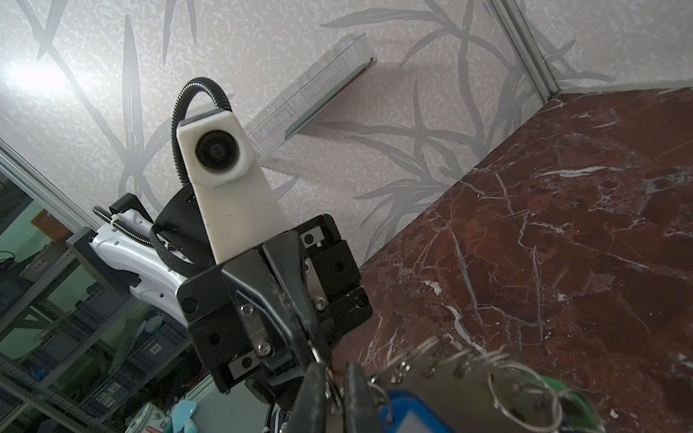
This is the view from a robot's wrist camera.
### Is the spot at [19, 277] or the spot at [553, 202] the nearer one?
The spot at [553, 202] sits closer.

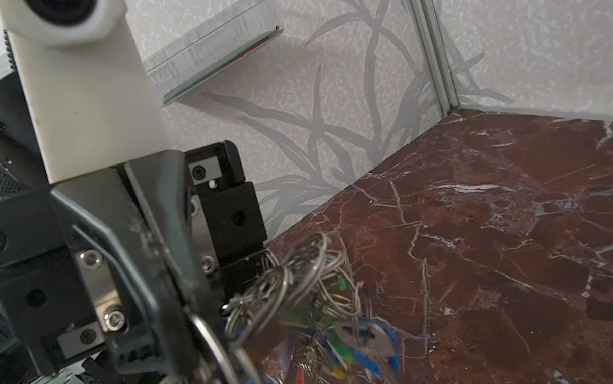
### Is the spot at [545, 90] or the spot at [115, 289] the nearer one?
The spot at [115, 289] sits closer.

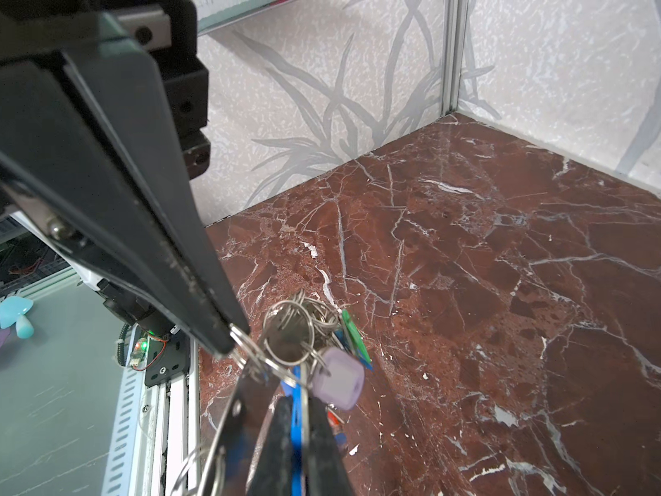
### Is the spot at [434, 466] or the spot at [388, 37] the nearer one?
The spot at [434, 466] sits closer.

